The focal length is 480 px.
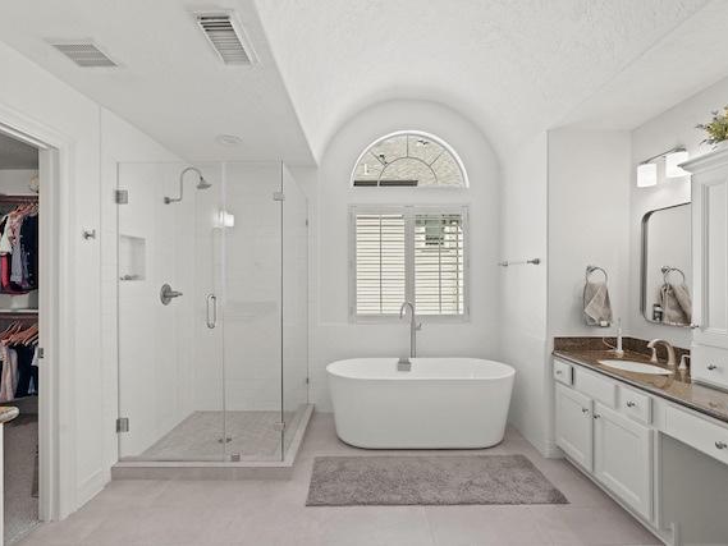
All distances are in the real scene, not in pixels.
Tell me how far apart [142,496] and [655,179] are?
389 centimetres

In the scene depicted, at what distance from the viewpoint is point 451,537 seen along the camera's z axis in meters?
2.50

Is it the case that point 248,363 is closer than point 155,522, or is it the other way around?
point 155,522

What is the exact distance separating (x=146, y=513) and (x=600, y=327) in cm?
330

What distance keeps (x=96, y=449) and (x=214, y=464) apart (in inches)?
28.6

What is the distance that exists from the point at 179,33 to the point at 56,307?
1606mm

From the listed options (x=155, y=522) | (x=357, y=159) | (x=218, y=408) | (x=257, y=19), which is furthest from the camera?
(x=357, y=159)

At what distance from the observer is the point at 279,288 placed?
3.51 metres

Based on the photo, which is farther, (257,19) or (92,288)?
(92,288)

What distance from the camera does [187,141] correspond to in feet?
12.2

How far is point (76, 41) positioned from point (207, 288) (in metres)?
1.64

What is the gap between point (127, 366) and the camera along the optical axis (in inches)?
128

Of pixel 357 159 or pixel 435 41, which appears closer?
pixel 435 41

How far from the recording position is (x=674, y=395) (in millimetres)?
2305

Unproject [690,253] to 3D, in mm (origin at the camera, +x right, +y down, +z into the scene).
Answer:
(2040, -120, 3060)

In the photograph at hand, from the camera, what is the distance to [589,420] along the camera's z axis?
306cm

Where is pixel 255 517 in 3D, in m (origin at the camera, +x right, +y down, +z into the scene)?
(-0.61, 1.37, 2.70)

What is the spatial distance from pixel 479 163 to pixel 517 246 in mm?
1019

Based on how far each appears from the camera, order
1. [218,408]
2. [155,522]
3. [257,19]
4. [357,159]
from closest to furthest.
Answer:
1. [257,19]
2. [155,522]
3. [218,408]
4. [357,159]

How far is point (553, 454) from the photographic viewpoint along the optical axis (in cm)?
361

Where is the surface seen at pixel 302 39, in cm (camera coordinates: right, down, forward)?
(-33, -127, 262)

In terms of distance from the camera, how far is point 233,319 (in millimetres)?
3342

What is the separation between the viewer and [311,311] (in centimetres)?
476
